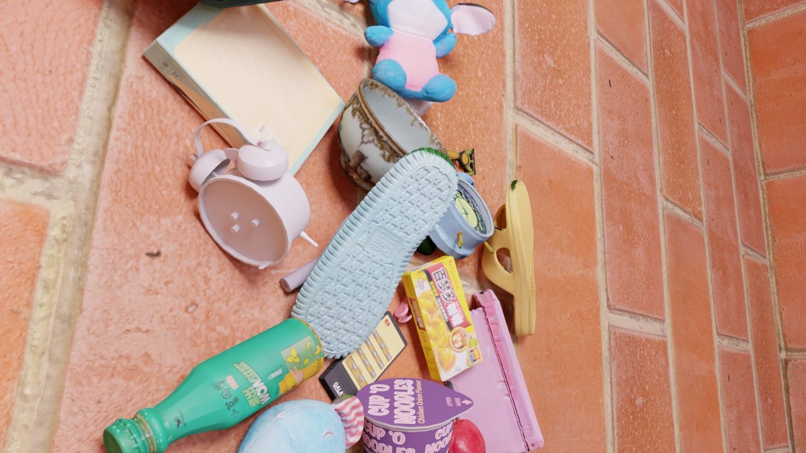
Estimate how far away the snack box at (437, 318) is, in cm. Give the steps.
Edge pixels: (426, 263), (458, 374)
Physical size across the line of sight ~ 15.5 cm
Size in the image = sqrt((458 - 426)**2 + (374 - 263)**2) = 116 px
Focal length ~ 580 px
Distance from the camera = focal length * physical size / size in the image = 580 * 15.5 / 116 = 77.5 cm
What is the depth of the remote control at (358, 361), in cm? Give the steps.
Edge pixels: (328, 395), (399, 328)
Physical size across the line of sight ~ 12.1 cm
Size in the image = sqrt((399 - 328)**2 + (395 - 328)**2) = 98 px
Distance from the camera = focal length * physical size / size in the image = 580 * 12.1 / 98 = 71.6 cm
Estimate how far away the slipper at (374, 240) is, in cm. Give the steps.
Edge pixels: (446, 157), (324, 356)
Physical size across the line of sight ~ 26.7 cm
Size in the image = sqrt((446 - 324)**2 + (356 - 157)**2) = 233 px
Distance from the camera = focal length * physical size / size in the image = 580 * 26.7 / 233 = 66.5 cm
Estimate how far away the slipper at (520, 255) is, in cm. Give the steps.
Edge pixels: (513, 180), (519, 337)
Physical size across the line of sight ~ 24.7 cm
Size in the image = sqrt((519 - 513)**2 + (337 - 180)**2) = 157 px
Distance from the camera = focal length * physical size / size in the image = 580 * 24.7 / 157 = 91.2 cm
